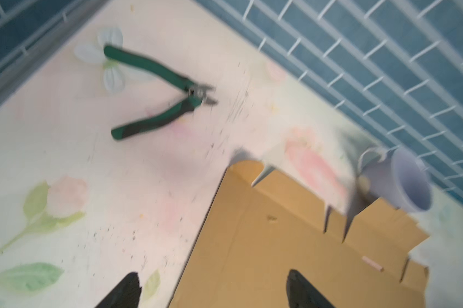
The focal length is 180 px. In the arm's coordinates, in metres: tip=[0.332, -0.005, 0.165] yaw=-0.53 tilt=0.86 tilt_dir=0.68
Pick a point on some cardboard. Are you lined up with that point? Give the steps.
Cardboard: at (263, 236)
Spot straight below the gripper: (165, 249)
Offset right in the picture ≈ 0.148 m
Offset up in the picture ≈ 0.014 m
Picture right, in the arm's axes = (cos(yaw), sin(yaw)) = (cos(-0.53), sin(-0.53)) = (0.863, -0.506)
Picture up, in the arm's axes = (-sin(yaw), cos(yaw)) = (0.506, 0.863)
Move = offset right × picture right + offset up × picture up = 0.148 × (0.863, -0.506) + 0.014 × (0.506, 0.863) = (0.135, -0.063) m
Target = tip + move = (0.332, -0.005) + (0.135, -0.063) = (0.467, -0.068) m
Length of the move = √(0.135² + (-0.063)²) = 0.149 m
Lined up (within 0.02 m)? 0.149 ≥ 0.02, so no
